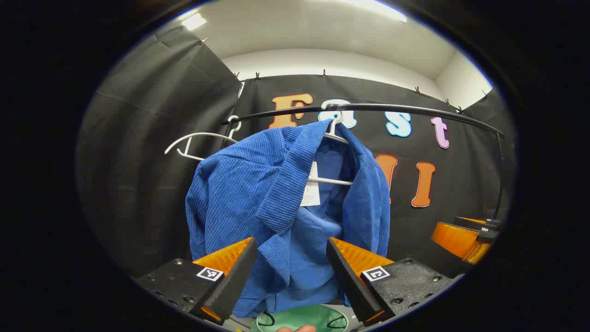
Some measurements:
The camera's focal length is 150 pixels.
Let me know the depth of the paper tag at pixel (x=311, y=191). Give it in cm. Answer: Approximately 26.7 centimetres.
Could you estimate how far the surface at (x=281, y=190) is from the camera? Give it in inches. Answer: Approximately 7.6 inches.
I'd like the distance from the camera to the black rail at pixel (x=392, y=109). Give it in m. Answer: Approximately 0.227 metres.
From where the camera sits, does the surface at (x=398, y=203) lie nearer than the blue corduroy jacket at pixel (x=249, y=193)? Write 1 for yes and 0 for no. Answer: 0
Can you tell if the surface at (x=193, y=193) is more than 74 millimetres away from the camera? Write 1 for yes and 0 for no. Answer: 1
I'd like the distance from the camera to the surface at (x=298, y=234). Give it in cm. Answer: Approximately 24.4 centimetres.
